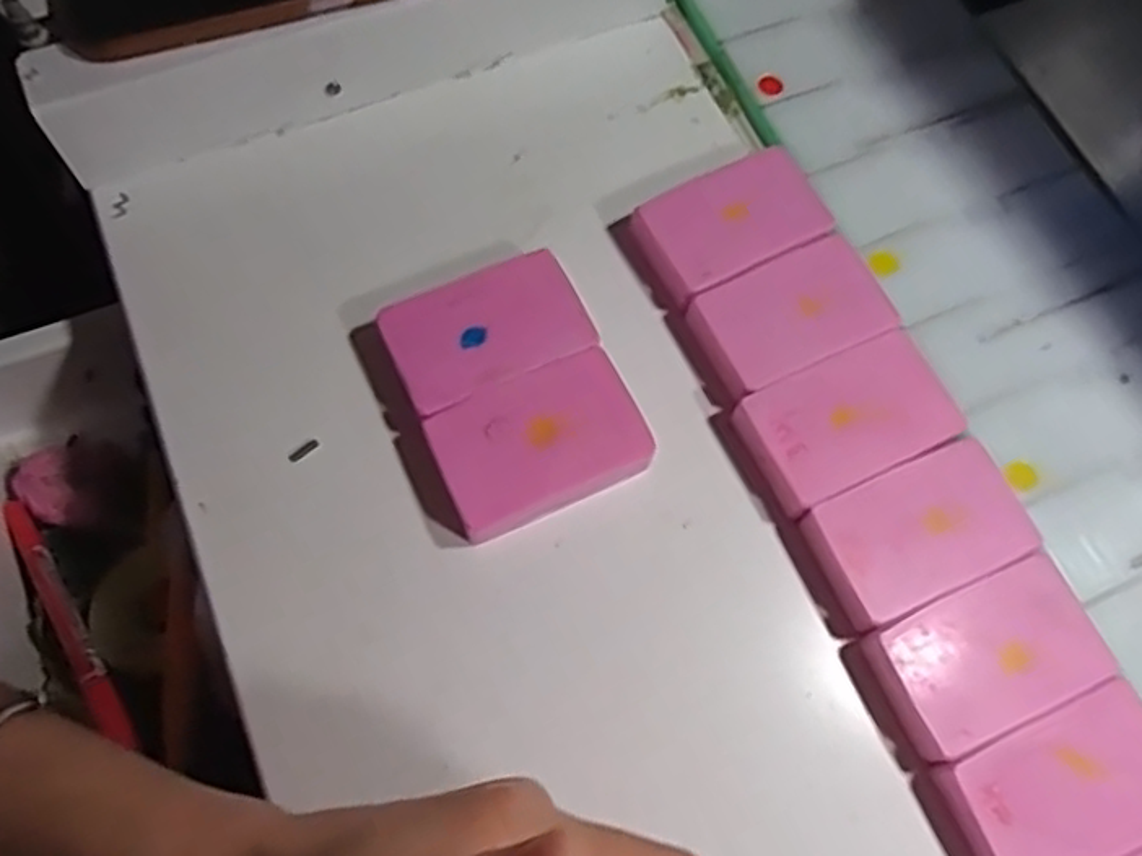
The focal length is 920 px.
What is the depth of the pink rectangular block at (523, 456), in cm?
31.8
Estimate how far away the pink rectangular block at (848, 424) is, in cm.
32.4
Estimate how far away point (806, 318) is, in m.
0.334
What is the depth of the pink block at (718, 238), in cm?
35.6
